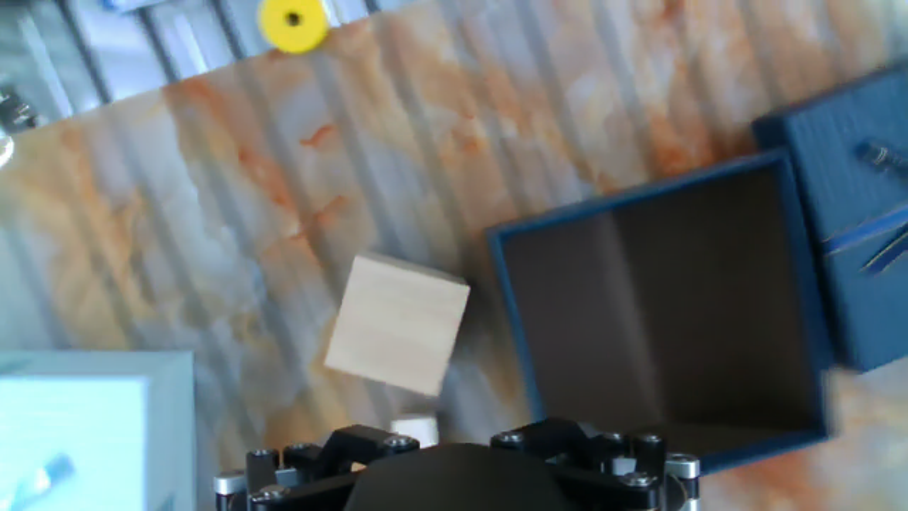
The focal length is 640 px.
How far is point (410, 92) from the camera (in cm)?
36.6
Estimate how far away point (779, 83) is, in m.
0.372
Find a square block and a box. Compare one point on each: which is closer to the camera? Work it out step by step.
Square block: at (405, 298), depth ≈ 33.0 cm
Box: at (657, 276), depth ≈ 38.1 cm
Compare the depths: 33.0 < 38.1
Answer: square block
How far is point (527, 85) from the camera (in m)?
0.368
